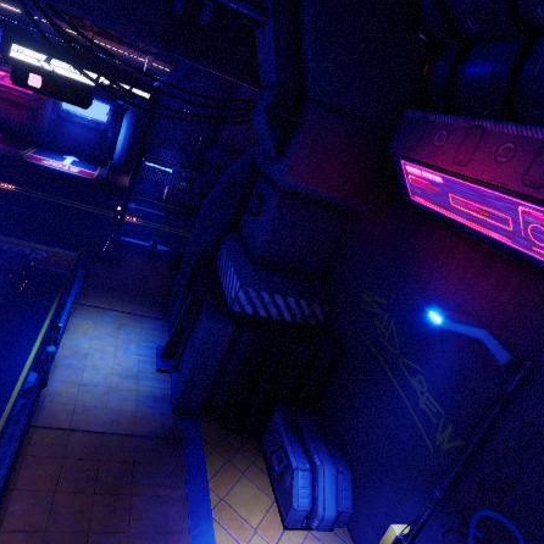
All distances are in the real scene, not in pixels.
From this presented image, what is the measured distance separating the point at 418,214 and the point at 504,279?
107 inches

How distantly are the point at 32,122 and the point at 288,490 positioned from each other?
31.4 meters

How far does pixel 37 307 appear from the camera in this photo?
11.9 meters

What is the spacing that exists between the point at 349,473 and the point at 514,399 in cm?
405

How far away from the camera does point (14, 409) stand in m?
8.75

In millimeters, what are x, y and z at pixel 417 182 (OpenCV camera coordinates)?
(3184, -2019, 8629)

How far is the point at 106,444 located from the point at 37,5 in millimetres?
11393

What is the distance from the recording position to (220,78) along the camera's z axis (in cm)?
2796

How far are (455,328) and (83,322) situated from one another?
10644 millimetres

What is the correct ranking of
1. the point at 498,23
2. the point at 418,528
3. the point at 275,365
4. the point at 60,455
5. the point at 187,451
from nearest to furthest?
the point at 498,23 < the point at 418,528 < the point at 60,455 < the point at 187,451 < the point at 275,365

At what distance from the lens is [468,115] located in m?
7.96

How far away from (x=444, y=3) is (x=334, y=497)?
9.94 meters

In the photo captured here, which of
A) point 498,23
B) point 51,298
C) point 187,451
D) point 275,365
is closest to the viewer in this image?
point 498,23

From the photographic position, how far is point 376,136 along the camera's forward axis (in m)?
8.88

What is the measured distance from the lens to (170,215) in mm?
24823

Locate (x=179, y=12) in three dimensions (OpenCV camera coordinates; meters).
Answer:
(-2.67, -7.52, 10.42)

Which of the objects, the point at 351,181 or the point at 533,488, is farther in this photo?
the point at 351,181

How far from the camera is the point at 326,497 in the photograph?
28.1 ft

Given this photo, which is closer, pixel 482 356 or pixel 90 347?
pixel 482 356

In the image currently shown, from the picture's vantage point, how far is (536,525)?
608 cm

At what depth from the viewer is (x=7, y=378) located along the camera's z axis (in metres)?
9.35

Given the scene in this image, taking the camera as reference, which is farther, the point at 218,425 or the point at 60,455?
the point at 218,425

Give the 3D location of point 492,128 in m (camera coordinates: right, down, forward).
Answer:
(3.64, -2.41, 6.49)
